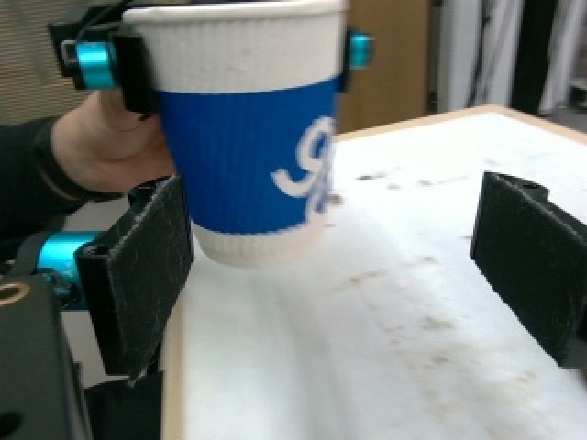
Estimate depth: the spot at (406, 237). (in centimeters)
Looking through the camera, the spot at (406, 237) is about 37.3 centimeters away.
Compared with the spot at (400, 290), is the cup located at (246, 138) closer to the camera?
yes
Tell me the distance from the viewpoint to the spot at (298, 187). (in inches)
The spot at (298, 187) has a depth from the camera of 5.6 inches.
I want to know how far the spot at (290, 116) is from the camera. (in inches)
The depth of the spot at (290, 116) is 5.1 inches.
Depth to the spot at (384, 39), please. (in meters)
From the lens, the spot at (384, 39) is about 1.817 meters away.
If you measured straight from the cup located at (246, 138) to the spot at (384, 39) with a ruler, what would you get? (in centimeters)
Taking depth into account, the cup located at (246, 138) and the spot at (384, 39) are 191.8 centimeters apart.
